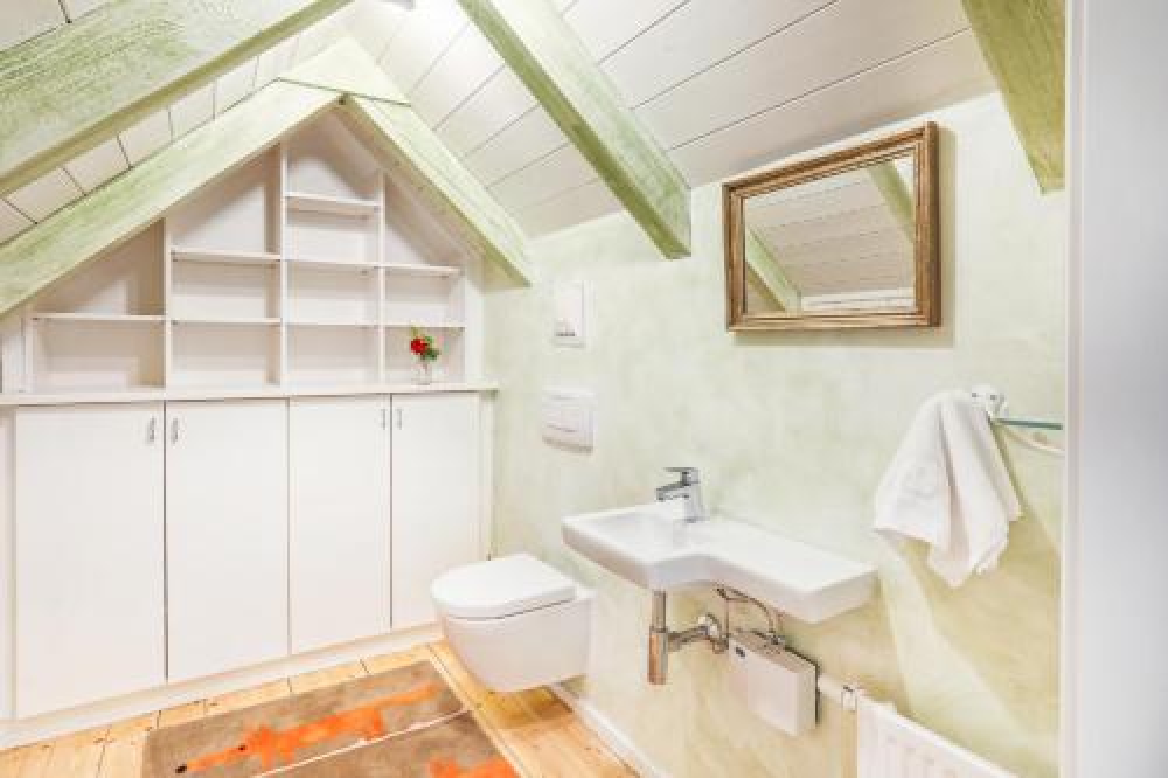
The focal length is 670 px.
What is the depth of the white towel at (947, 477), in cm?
116.3
